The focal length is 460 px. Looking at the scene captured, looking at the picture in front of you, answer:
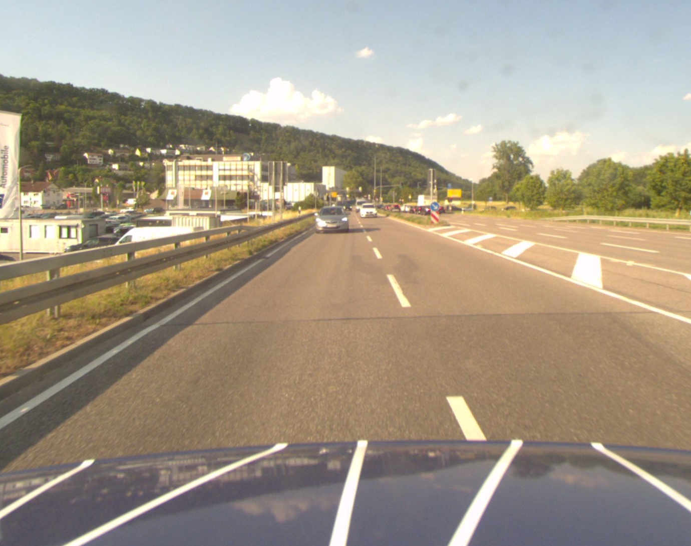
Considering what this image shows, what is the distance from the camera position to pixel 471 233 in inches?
687

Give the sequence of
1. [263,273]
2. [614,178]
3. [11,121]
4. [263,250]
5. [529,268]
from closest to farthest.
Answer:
1. [529,268]
2. [263,273]
3. [263,250]
4. [11,121]
5. [614,178]

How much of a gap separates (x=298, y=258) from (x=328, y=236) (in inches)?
338

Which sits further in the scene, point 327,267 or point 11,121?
point 11,121

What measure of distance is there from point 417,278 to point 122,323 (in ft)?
16.1

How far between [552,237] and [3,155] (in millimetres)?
20095

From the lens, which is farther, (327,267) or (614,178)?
(614,178)

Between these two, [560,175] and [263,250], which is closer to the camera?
[263,250]

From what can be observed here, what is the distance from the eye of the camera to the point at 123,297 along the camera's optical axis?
24.3 feet

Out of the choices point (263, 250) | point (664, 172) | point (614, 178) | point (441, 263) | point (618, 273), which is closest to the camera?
point (618, 273)

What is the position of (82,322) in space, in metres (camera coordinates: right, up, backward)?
(-3.36, -0.60, -6.13)

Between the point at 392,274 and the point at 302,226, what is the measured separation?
62.0 ft

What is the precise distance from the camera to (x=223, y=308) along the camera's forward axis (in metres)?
7.63

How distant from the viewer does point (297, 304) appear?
25.1 feet

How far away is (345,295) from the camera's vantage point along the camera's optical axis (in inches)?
326

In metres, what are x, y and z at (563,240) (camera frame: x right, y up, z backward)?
(7.26, 1.09, -14.90)

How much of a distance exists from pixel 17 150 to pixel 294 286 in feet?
47.3

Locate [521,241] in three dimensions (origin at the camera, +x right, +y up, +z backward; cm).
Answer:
(560, 101, -1425)

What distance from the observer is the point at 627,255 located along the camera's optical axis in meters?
11.2

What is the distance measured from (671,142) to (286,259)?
51936mm

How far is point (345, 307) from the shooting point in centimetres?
728

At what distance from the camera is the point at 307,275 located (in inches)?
414

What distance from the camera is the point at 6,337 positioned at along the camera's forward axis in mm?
4705
